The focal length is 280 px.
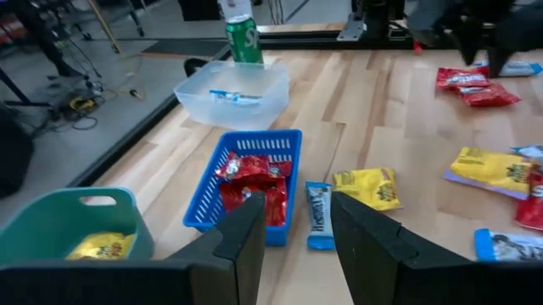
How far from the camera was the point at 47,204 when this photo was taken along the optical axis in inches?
12.57

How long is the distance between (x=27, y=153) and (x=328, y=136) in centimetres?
271.8

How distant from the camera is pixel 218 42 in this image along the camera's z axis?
341.5cm

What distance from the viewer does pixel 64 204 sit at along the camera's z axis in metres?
0.327

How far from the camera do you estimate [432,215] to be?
302mm

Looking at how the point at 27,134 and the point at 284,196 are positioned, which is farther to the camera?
the point at 27,134

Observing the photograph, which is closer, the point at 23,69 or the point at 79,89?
the point at 79,89

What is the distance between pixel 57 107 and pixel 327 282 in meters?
3.325

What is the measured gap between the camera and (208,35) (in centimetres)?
368.5

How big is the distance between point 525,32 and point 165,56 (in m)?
3.698

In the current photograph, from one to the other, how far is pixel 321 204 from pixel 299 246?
2.10 inches

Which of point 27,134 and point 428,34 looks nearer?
point 428,34

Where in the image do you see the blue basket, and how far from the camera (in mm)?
(254, 183), 338 mm

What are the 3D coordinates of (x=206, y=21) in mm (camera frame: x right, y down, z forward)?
(-1025, -2036, 4159)

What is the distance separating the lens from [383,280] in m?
0.065

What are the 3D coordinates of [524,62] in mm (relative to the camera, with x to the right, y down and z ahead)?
(445, -165, 483)

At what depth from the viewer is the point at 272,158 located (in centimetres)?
38.9

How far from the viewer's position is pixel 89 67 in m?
3.363
